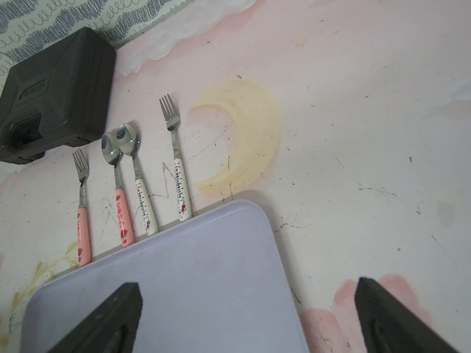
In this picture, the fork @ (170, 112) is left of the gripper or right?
left

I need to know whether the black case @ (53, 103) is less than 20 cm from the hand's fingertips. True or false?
False

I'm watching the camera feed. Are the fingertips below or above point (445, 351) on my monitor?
Above

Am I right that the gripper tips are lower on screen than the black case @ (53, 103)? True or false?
True

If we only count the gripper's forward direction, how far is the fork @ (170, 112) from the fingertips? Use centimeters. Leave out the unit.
29.2

